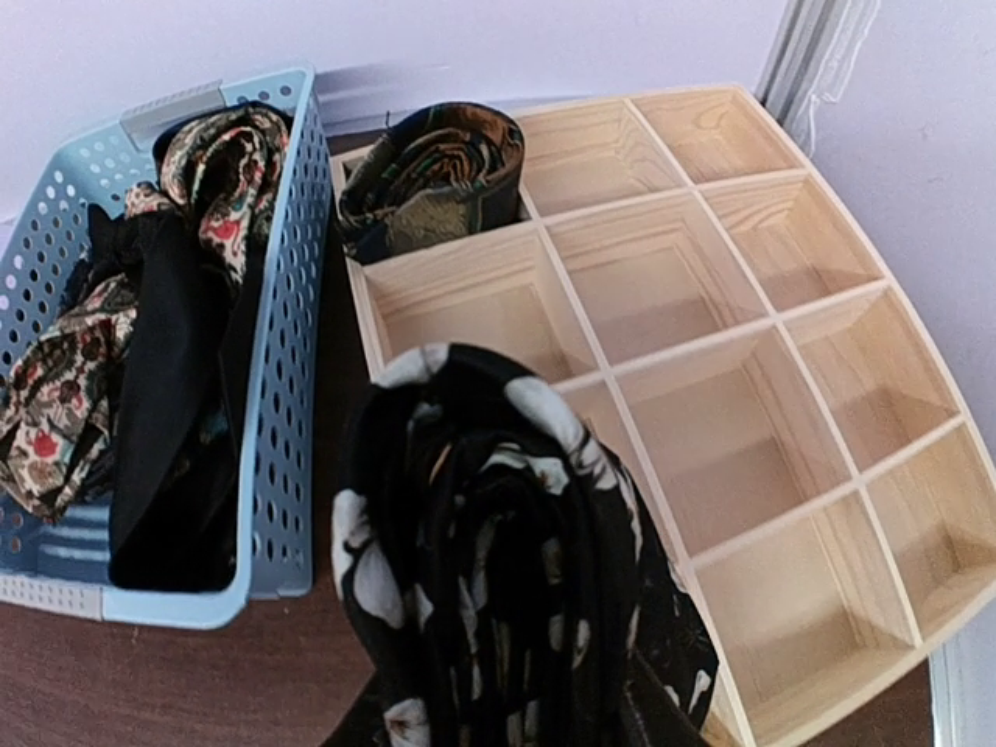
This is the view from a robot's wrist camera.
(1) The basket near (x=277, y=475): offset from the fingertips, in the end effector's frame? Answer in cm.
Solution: Left 9.2 centimeters, down 2.8 centimeters, forward 9.9 centimeters
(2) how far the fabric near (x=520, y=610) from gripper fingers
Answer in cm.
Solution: 1.6 centimeters
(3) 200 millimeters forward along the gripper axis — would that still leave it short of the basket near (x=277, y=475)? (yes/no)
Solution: No
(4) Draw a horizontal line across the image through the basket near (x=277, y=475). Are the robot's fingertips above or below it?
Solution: Below
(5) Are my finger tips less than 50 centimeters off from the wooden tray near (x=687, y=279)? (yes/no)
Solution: Yes
